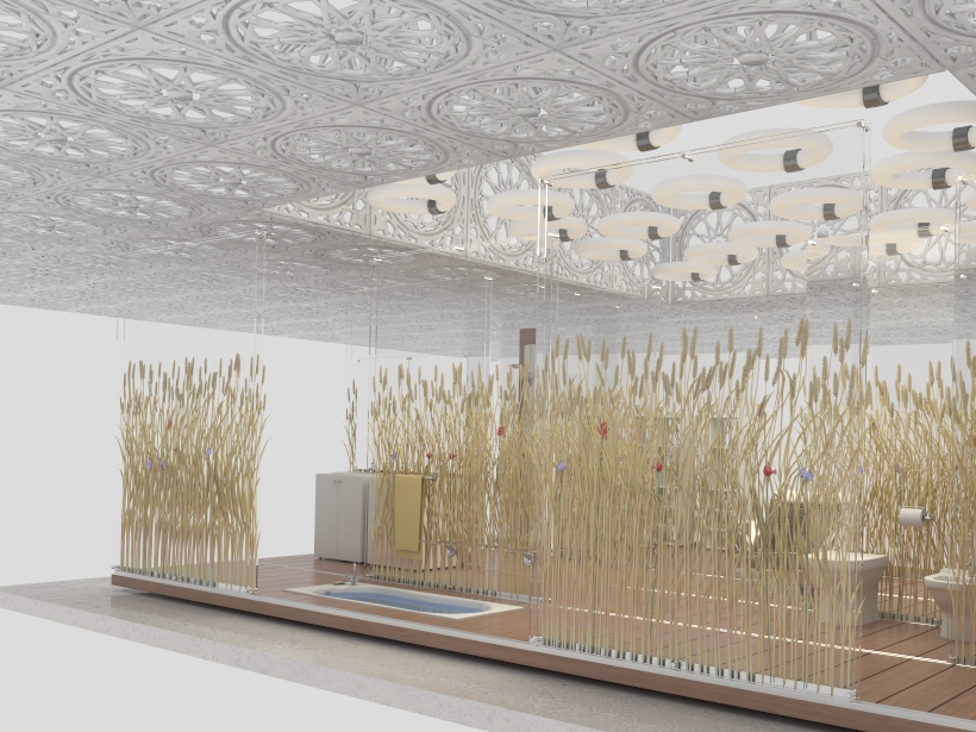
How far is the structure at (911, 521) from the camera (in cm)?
689.0
